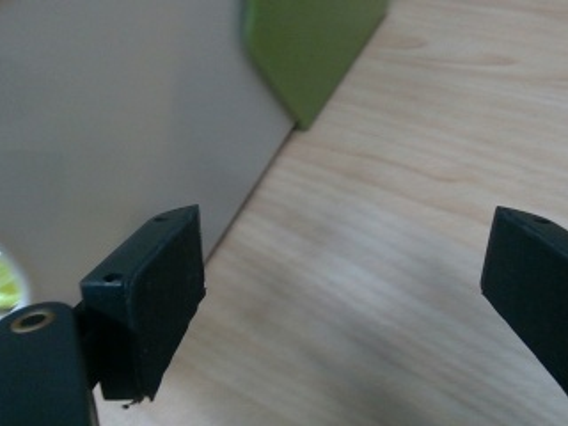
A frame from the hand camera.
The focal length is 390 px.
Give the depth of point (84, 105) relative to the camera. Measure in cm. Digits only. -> 9.0
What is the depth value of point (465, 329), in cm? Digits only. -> 13.1
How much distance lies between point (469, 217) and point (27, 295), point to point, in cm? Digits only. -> 15.1
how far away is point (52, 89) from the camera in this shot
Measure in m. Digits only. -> 0.082
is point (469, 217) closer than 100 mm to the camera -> Nope
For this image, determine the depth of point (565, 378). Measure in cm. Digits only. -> 7.0
